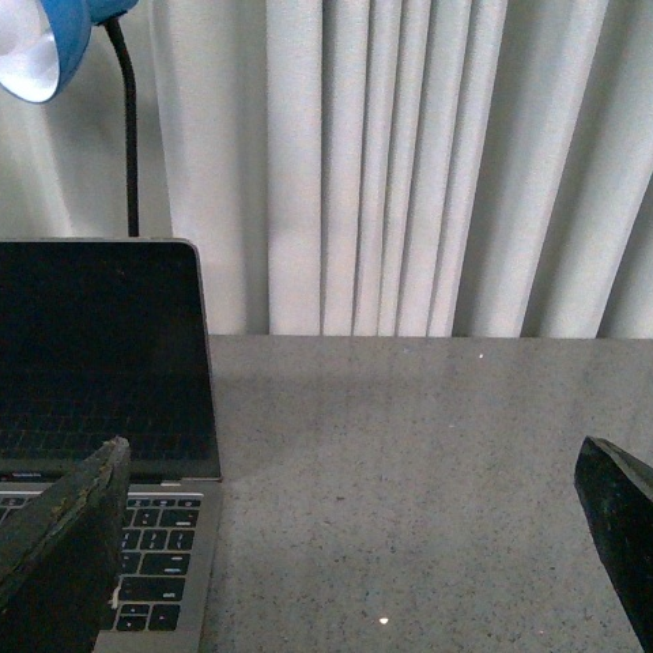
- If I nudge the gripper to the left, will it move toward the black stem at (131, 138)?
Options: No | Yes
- Yes
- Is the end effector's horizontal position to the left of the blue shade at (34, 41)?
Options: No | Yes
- No
